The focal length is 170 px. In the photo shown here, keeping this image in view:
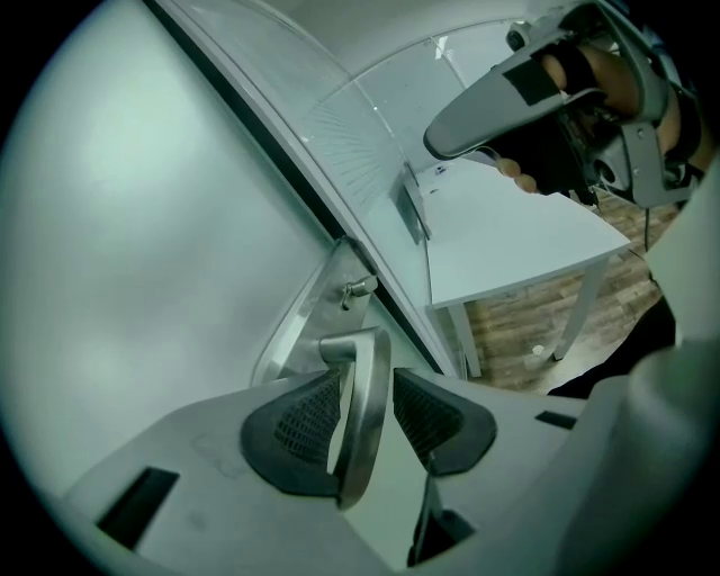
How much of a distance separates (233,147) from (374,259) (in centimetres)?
20.5

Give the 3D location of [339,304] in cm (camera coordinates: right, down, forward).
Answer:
(-2.3, 1.8, 16.0)

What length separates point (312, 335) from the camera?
130 mm

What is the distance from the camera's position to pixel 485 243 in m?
0.48

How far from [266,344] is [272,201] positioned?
136 mm

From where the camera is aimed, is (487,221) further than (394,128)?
No

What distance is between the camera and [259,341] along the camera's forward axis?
0.11 meters

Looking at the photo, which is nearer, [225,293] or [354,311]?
[225,293]

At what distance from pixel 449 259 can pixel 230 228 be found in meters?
0.57

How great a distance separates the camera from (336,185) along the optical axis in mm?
189

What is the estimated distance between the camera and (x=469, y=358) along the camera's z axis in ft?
2.07

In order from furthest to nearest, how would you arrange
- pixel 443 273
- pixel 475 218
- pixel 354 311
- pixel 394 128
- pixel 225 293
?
pixel 394 128 → pixel 475 218 → pixel 443 273 → pixel 354 311 → pixel 225 293

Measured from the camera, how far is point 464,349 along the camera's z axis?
1.923ft

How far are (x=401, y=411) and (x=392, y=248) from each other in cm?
35.4

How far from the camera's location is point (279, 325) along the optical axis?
0.13m

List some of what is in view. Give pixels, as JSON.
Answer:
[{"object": "metal lever handle", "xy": [366, 417]}]

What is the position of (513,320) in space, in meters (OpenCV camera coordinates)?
(0.941, 0.215, 0.856)

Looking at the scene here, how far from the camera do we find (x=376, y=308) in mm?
255
